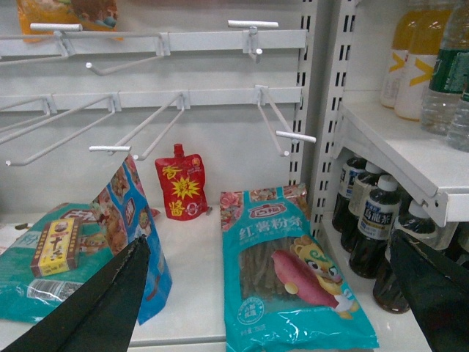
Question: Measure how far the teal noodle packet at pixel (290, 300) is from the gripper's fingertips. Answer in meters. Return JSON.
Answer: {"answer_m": 0.357}

